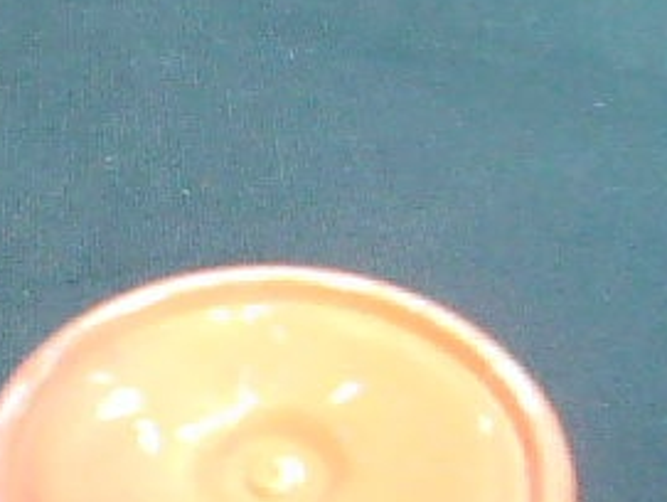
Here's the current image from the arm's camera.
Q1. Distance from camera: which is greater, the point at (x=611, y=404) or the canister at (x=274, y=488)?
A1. The point at (x=611, y=404)

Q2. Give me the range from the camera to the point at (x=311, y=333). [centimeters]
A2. ~10.0 centimeters

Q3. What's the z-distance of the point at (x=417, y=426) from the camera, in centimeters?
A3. ~9.3 centimeters

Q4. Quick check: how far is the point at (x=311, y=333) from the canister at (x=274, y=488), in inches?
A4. ~0.6 inches

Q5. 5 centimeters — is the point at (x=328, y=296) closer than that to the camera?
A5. No

